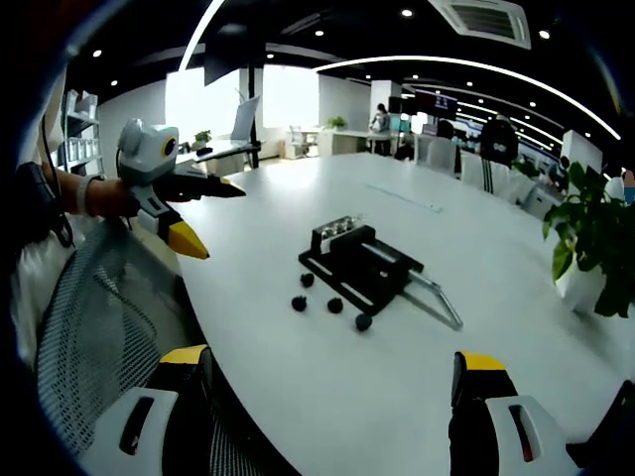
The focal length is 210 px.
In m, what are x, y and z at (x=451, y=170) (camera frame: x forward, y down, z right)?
(1.800, -0.850, 1.299)

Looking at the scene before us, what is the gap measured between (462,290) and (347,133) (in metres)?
3.768

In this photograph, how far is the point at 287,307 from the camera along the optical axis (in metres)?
0.250

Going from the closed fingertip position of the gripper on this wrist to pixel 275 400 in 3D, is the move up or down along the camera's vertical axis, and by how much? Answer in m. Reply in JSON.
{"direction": "down", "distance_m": 0.076}

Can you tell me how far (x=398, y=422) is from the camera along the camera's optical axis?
136 mm

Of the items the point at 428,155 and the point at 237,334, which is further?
the point at 428,155

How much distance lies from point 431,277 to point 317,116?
213.22 inches

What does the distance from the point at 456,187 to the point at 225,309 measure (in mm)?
930

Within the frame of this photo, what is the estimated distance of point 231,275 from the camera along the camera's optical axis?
0.292 metres

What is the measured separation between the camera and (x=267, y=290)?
10.75 inches

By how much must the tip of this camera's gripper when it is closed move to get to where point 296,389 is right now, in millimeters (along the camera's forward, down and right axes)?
(41, 69, -34)

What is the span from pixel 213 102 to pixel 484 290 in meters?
4.660

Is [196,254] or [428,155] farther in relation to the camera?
[428,155]

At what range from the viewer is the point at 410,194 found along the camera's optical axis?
60.4 centimetres

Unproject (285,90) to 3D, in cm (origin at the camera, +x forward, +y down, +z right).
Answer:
(371.9, -368.9, -96.7)

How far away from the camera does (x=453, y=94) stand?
3780 mm

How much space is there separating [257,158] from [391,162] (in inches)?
29.02

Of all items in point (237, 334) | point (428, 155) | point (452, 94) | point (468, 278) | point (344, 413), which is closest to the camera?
point (344, 413)

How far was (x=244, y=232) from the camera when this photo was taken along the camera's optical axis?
393 millimetres

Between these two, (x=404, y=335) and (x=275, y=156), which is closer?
(x=404, y=335)

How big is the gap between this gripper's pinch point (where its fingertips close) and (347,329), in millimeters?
106

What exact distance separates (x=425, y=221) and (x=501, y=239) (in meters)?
0.233

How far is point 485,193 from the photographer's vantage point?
0.768m

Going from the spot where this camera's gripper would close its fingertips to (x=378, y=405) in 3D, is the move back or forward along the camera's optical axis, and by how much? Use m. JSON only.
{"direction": "forward", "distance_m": 0.028}

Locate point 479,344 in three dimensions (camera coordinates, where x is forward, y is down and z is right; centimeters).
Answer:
(19.5, 11.8, 19.3)

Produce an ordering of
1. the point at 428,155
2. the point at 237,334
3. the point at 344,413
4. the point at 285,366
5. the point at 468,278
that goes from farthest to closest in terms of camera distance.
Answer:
the point at 428,155 → the point at 468,278 → the point at 237,334 → the point at 285,366 → the point at 344,413

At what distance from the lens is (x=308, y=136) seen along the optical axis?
4.121 metres
